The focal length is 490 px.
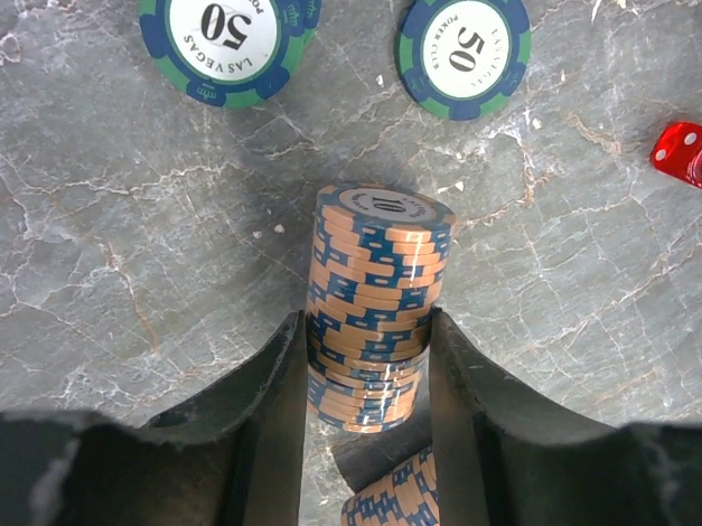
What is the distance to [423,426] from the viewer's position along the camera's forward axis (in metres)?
0.090

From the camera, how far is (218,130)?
143 mm

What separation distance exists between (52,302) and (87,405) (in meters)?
0.043

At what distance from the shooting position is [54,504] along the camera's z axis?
0.101 ft

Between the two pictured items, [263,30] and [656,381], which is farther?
[656,381]

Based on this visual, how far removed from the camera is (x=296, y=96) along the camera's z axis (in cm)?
14.1

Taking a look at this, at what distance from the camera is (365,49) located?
0.452ft

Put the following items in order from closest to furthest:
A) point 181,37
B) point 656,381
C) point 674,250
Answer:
point 181,37
point 674,250
point 656,381

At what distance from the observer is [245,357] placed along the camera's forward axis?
0.584 feet

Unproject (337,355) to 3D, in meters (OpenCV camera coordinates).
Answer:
(-0.004, 0.025, 0.133)

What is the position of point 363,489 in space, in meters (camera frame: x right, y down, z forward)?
(0.006, 0.102, 0.216)

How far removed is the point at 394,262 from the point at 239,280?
0.066 meters

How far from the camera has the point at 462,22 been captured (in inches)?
5.30

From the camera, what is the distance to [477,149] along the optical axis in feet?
0.508

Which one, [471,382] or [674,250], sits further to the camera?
[674,250]

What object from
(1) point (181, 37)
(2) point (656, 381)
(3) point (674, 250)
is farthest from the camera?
(2) point (656, 381)

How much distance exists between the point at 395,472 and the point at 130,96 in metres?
0.165

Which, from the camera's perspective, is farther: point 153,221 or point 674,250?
point 674,250

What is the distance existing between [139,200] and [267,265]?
1.70 inches

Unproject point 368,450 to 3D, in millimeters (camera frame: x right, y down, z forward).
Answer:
(8, 80, 207)

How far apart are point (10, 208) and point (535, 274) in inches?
6.81

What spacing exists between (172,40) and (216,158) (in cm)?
3.4

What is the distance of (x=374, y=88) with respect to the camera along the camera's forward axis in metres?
0.143
